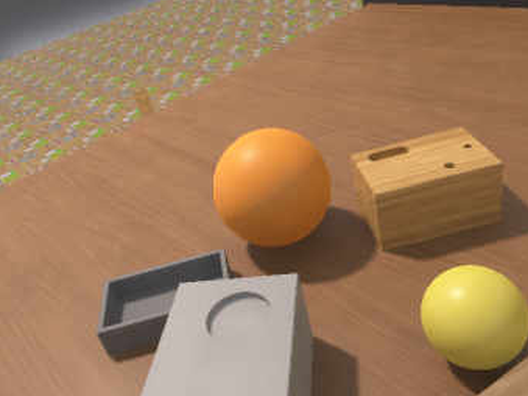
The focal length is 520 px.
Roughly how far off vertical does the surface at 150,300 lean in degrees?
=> 89 deg
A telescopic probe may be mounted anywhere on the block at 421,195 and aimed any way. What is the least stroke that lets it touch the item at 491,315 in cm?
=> 5.3 centimeters
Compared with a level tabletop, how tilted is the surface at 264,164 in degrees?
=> 36 deg
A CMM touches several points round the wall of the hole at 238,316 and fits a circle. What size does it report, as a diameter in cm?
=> 2.7 centimeters
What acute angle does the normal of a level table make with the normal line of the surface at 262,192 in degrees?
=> 61 deg
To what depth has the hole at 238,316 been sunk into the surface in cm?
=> 0.3 centimeters
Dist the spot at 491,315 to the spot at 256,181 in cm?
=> 12.3 centimeters
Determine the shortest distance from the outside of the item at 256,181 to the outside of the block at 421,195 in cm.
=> 1.6 centimeters
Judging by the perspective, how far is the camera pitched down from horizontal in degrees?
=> 33 deg
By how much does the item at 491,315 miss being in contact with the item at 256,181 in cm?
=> 7.4 centimeters
